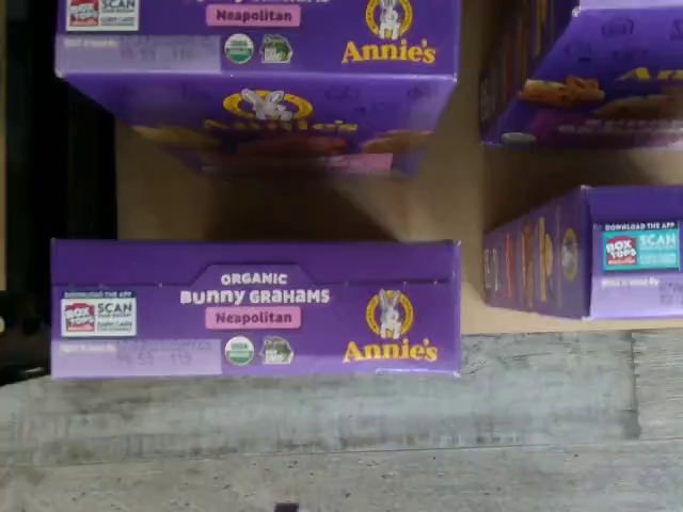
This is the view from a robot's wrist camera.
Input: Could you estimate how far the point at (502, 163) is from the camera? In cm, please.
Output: 41.3 cm
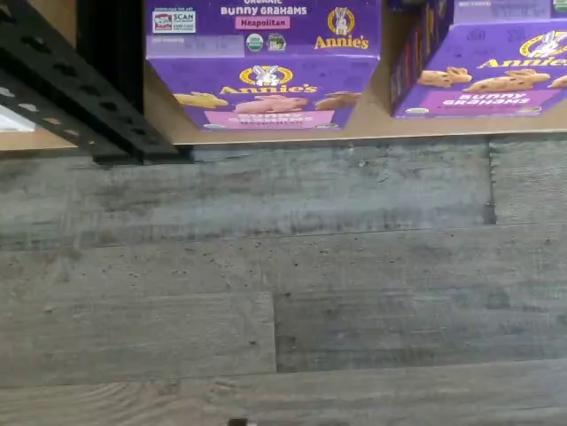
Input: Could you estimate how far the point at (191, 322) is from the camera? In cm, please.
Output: 56.4 cm
